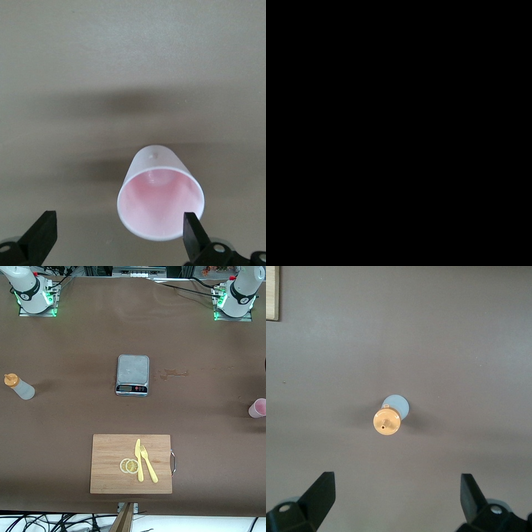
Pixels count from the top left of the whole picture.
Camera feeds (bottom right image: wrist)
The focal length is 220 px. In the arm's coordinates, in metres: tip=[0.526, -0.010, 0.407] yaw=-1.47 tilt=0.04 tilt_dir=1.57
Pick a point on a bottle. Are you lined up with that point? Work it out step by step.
Bottle: pixel (391, 416)
Going straight down, the gripper lands at: (413, 404)
Gap right in the picture: about -0.039 m
Gap up in the picture: about 0.000 m
Picture right, in the arm's axes = (cos(yaw), sin(yaw)) = (cos(-1.47), sin(-1.47)) = (0.101, -0.995)
Picture up, in the arm's axes = (-sin(yaw), cos(yaw)) = (0.995, 0.101)
Move = gap right * picture right + gap up * picture up = -0.039 * (0.101, -0.995) + 0.000 * (0.995, 0.101) = (-0.004, 0.039) m
Goal = tip + move = (0.526, -0.010) + (-0.004, 0.039) = (0.522, 0.029) m
Length of the move = sqrt((-0.004)^2 + 0.039^2) = 0.039 m
Lined up (within 0.02 m)? 0.039 >= 0.02, so no
